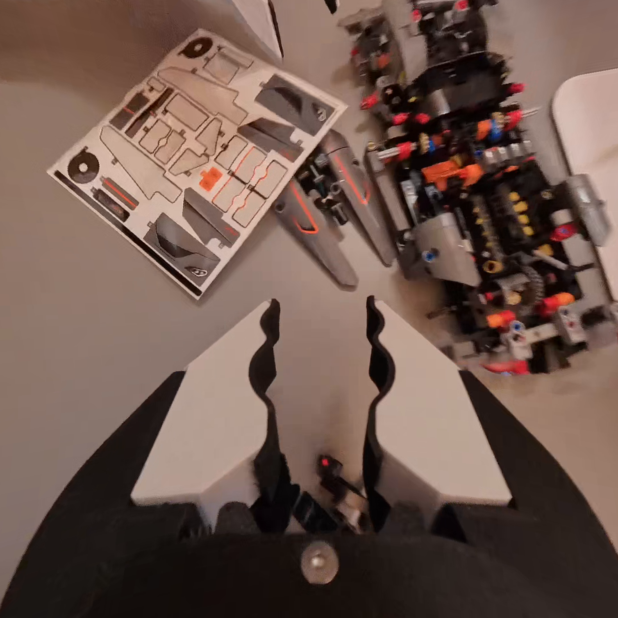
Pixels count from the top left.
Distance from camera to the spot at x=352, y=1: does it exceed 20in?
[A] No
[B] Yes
[A]
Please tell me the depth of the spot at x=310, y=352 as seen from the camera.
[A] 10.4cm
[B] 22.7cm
[B]
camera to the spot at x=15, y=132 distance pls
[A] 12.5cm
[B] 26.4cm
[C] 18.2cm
[B]
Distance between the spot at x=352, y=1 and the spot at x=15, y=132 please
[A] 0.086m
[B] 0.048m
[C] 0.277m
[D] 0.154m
[C]
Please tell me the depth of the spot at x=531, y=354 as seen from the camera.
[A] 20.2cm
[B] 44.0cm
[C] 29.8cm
[A]
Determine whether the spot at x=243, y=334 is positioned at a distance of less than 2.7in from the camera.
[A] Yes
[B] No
[B]
